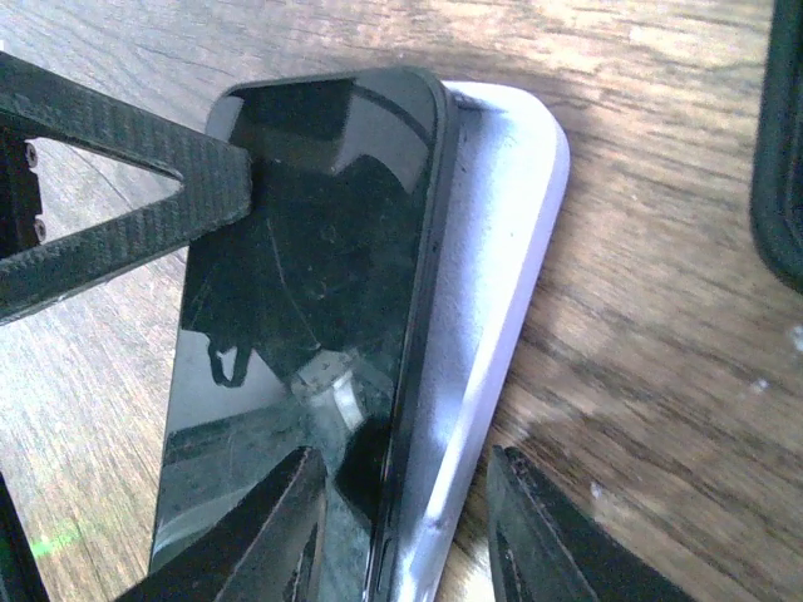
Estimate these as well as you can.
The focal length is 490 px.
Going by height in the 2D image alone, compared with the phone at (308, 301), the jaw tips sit lower.
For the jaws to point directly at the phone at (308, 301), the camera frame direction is up.
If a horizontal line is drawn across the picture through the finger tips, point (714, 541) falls below it.
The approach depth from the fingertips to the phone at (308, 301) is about 1 inch.
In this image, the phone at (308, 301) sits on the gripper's left.
